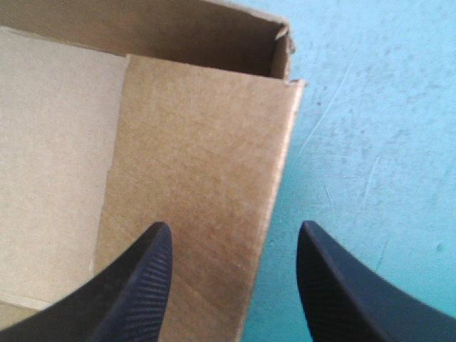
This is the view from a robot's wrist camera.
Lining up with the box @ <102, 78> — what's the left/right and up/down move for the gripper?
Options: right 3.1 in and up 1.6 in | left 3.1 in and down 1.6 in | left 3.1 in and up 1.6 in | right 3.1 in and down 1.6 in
left 3.1 in and up 1.6 in
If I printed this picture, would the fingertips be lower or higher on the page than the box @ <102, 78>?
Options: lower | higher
lower
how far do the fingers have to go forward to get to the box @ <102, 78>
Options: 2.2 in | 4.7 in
4.7 in
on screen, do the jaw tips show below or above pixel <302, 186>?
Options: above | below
below
